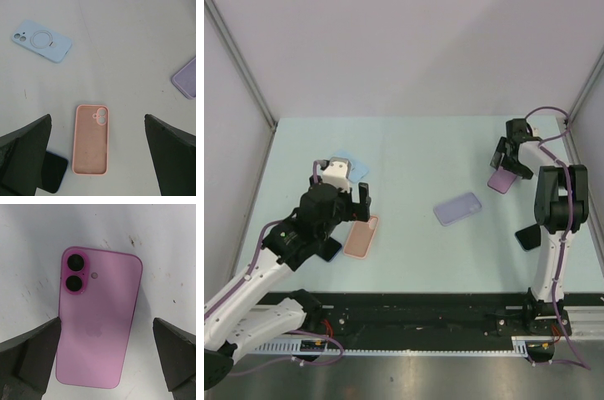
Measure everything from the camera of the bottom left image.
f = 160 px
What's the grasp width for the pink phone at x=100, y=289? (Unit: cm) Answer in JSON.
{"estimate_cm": 7.5}
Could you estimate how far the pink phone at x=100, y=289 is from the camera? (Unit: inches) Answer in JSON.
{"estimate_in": 6.1}
